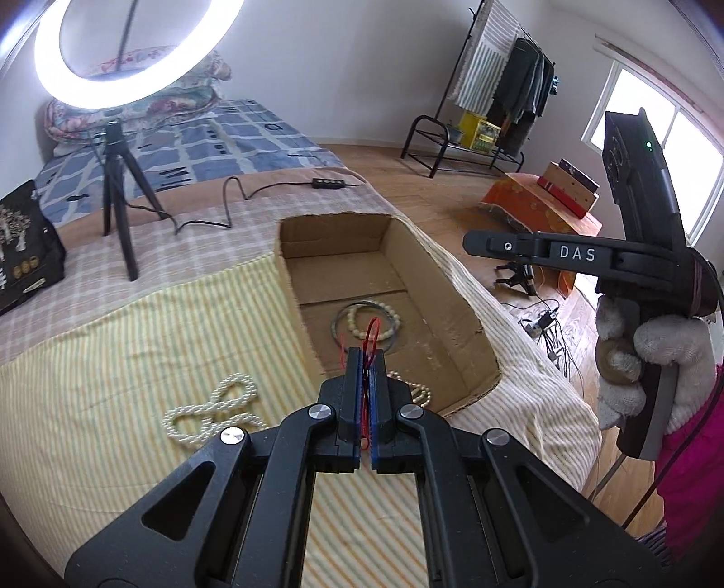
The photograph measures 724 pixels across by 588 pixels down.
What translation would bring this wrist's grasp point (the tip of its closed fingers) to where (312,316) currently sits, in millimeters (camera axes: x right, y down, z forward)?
(-55, -1, 170)

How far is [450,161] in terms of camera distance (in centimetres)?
216.6

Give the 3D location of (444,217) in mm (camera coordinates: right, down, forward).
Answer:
(418, -349, 1362)

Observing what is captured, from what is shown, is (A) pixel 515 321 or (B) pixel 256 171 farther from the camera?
(B) pixel 256 171

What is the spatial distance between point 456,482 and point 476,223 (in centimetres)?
156.2

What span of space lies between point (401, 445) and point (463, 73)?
2.035 meters

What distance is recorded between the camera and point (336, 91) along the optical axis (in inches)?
57.15

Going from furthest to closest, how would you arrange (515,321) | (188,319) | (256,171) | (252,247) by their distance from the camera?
1. (256,171)
2. (515,321)
3. (252,247)
4. (188,319)

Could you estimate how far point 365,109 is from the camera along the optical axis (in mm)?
1662

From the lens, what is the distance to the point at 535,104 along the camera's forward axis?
1550 millimetres

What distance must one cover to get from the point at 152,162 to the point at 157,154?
66 millimetres

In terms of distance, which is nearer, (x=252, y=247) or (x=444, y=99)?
(x=252, y=247)

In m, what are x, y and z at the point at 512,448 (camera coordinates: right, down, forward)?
(0.040, 0.044, 0.057)

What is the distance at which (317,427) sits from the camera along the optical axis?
0.071 metres

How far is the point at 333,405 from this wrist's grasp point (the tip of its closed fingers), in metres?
0.047

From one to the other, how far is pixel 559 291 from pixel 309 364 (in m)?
1.477

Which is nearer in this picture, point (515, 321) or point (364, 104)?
point (515, 321)

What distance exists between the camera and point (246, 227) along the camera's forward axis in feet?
1.271

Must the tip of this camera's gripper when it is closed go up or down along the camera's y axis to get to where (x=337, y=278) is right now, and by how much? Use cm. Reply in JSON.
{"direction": "up", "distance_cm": 4.3}

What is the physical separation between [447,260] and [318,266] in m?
0.217

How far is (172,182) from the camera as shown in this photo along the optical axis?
0.454 metres

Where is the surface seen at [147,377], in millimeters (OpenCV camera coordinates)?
(-205, 88, 196)

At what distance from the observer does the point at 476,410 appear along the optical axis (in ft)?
0.884

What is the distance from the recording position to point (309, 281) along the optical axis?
0.334 metres

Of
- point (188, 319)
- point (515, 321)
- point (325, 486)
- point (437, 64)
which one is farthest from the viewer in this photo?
point (437, 64)

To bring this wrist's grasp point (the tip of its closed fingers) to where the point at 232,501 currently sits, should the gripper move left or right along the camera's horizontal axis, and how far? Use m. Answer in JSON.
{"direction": "left", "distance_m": 0.030}

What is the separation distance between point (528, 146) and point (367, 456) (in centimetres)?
338.2
